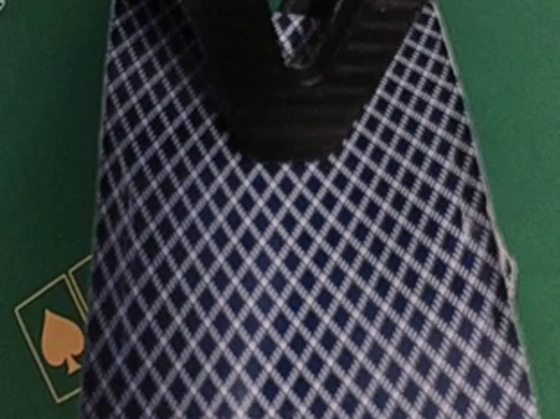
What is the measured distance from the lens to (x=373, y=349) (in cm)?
7.4

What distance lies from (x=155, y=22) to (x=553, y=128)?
7.18 inches

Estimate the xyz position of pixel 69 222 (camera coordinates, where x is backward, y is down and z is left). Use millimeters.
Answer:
(-299, 8, 106)

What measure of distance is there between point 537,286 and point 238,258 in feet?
0.601

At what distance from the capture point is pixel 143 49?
0.305 feet

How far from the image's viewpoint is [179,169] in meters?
0.083

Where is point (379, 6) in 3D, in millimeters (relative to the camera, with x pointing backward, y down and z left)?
(-85, -29, -14)

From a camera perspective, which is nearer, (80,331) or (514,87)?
(514,87)

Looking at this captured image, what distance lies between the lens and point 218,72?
0.087 metres

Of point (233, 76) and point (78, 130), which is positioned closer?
point (233, 76)

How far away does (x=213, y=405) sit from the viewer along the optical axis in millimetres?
73

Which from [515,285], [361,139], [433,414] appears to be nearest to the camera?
[433,414]

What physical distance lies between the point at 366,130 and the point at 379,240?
21 mm

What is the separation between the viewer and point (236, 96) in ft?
0.292

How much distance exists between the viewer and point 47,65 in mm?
308

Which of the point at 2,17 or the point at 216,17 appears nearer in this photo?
the point at 216,17

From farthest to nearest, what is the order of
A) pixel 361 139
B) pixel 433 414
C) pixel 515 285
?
pixel 515 285, pixel 361 139, pixel 433 414

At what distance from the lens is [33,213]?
1.009 feet

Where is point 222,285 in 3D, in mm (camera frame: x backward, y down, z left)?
(-77, 10, 7)

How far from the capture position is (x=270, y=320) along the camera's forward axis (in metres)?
0.076

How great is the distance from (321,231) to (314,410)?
23mm
